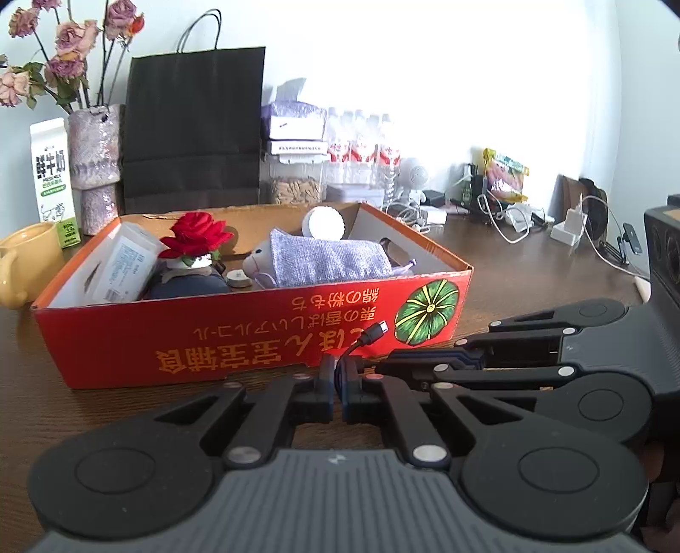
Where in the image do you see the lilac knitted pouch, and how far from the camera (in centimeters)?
(327, 259), 24.8 centimeters

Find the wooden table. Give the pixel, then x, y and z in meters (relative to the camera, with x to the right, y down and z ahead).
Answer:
(531, 272), at (0.318, -0.020, 0.451)

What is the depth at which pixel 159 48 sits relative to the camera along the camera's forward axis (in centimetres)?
42.9

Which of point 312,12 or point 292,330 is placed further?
point 312,12

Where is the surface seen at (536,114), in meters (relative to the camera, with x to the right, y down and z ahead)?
(0.659, -0.563, 0.792)

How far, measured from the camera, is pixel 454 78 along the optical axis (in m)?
0.665

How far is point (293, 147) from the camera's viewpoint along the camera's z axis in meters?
0.489

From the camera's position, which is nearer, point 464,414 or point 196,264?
point 464,414

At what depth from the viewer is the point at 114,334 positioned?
0.160 metres

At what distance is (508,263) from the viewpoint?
0.472m

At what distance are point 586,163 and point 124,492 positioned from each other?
5.080ft

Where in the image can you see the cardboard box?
(255, 335)

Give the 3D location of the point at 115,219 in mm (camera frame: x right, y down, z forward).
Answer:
(-267, -78, 308)

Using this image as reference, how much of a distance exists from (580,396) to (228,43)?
72.8 centimetres

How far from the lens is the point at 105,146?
0.405 meters

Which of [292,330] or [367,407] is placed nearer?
[367,407]

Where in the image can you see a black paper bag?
(193,127)

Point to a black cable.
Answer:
(361,338)

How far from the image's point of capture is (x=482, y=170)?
80.4 cm

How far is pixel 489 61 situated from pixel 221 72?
2.396 ft

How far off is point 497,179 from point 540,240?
10.21 inches

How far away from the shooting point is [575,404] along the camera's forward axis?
0.263 feet
